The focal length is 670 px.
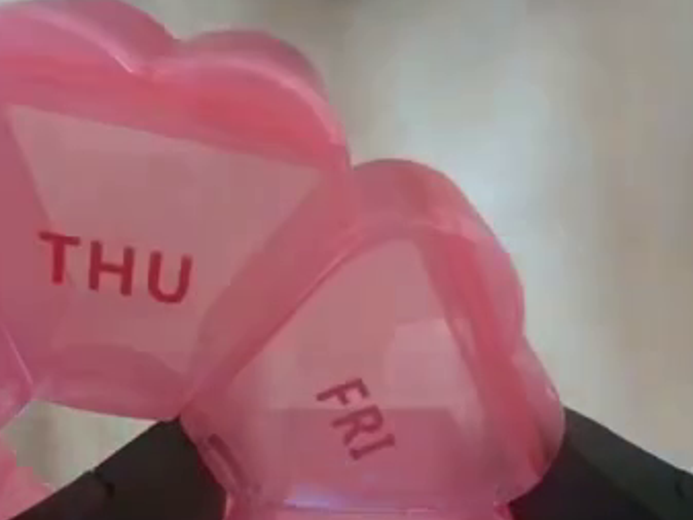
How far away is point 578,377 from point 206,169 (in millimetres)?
252

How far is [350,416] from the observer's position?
0.277ft

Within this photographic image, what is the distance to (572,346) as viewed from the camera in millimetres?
292

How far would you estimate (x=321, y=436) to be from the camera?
8.5 cm

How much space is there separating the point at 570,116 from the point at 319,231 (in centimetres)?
24.6

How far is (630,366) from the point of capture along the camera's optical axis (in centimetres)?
29.6

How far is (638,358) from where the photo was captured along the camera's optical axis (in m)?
0.297

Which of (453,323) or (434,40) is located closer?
(453,323)

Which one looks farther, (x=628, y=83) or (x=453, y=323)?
(x=628, y=83)

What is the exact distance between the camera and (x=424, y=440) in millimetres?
86

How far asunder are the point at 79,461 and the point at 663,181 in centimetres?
27.4

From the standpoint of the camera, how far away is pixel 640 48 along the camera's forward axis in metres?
0.305

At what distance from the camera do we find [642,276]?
0.982ft

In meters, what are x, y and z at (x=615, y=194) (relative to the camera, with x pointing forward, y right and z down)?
(0.299, 0.116, -0.028)

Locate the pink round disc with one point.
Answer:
[112, 315]

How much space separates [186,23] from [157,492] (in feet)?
0.792

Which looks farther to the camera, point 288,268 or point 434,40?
point 434,40

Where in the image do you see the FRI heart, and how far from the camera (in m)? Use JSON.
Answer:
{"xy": [356, 407], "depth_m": 0.084}

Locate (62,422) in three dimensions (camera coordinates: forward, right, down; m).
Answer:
(0.257, -0.114, 0.065)
